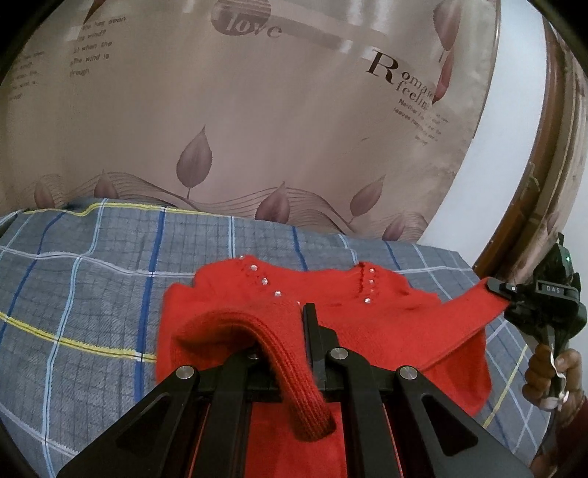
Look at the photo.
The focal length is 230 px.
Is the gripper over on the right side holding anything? Yes, it is at the end of a stretched-out red sleeve.
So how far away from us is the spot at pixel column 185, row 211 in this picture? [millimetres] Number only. 307
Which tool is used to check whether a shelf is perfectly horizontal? A spirit level
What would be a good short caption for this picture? Handling a red garment with grippers
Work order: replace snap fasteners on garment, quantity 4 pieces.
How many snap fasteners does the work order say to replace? The work order calls for 4 pieces.
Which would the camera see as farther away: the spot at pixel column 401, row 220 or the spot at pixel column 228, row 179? spot at pixel column 401, row 220
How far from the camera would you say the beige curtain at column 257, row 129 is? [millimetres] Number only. 278
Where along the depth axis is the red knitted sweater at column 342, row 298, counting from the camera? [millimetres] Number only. 293
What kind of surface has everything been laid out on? It is a grey-blue plaid fabric with white, blue and yellow lines.
